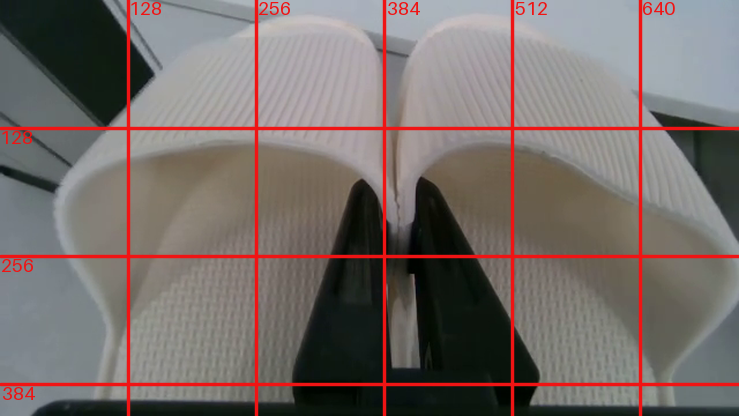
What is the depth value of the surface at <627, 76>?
9.8 in.
